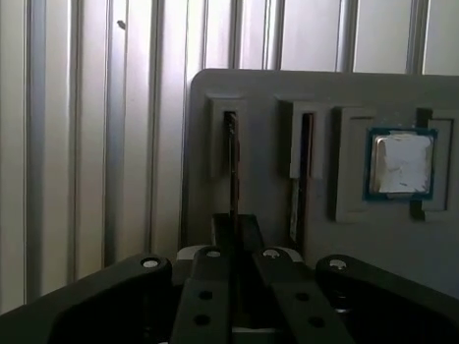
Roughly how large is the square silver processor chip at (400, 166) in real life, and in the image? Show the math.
Actual size ≈ 3.2 cm
Endpoints: (399, 195), (403, 131)
Size in the image = √((403 − 399)² + (195 − 131)²) = 64 px
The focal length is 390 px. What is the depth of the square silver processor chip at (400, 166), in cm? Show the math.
Distance from the camera = focal length × actual size ÷ size in the image = 390 × 3.2 ÷ 64 = 19.5 cm
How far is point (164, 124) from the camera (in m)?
0.200
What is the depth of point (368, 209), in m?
0.202
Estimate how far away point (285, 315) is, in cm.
8.1
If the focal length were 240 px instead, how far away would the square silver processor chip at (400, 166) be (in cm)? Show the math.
Distance from the camera = focal length × actual size ÷ size in the image = 240 × 3.2 ÷ 64 = 12.0 cm
